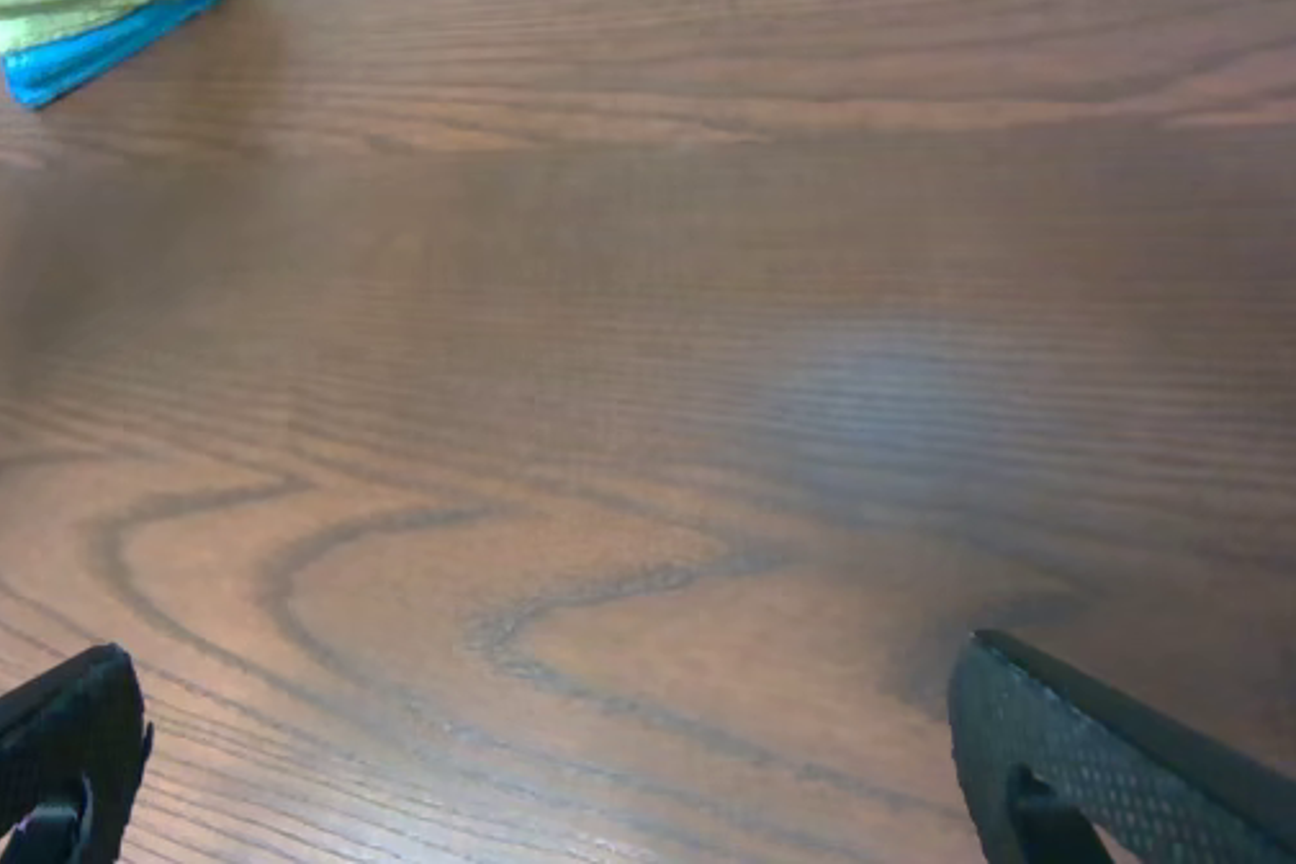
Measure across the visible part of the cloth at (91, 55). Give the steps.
True span ≈ 12.0 cm
Edge pixels: (8, 86), (184, 22)
Span in pixels = sqrt((184 - 8)^2 + (86 - 22)^2) = 187 px
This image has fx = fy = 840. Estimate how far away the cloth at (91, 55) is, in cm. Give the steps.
Distance from the camera = focal length * true span / span in pixels = 840 * 12.0 / 187 = 53.9 cm
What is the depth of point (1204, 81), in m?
0.303
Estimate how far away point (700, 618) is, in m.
0.273
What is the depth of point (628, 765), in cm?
25.9
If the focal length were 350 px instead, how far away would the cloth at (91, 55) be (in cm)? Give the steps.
Distance from the camera = focal length * true span / span in pixels = 350 * 12.0 / 187 = 22.5 cm
